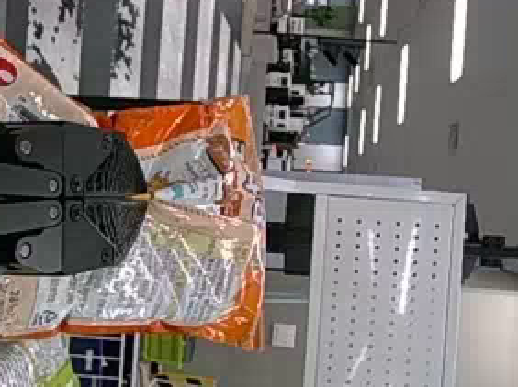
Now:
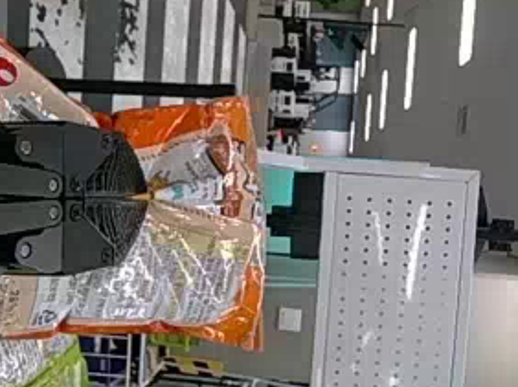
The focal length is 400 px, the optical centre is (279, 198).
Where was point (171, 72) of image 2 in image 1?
[167, 87]
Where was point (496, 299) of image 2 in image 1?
[489, 314]
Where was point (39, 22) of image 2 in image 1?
[36, 40]
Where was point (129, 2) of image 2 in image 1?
[126, 19]
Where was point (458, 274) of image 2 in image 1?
[446, 295]
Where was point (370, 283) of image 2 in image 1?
[360, 303]
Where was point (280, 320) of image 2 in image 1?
[273, 335]
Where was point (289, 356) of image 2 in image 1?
[282, 372]
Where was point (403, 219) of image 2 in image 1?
[391, 241]
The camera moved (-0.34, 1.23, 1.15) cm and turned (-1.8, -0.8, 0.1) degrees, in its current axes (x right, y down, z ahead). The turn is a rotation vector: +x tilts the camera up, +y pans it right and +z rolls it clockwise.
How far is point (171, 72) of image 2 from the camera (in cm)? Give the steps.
In image 1: (167, 87)
Lens distortion: small
Corrected for the turn = (167, 87) rotated by (1.8, 0.8, -0.1) degrees = (172, 74)
Shift in y = 74 − 72 = 2 px, too small to triangulate
Estimated depth ≈ 332.8 cm
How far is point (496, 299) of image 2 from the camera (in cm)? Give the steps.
In image 1: (489, 314)
Lens distortion: small
Corrected for the turn = (489, 314) rotated by (1.8, 0.8, -0.1) degrees = (495, 301)
Shift in y = 301 − 299 = 2 px, too small to triangulate
Estimated depth ≈ 210.8 cm
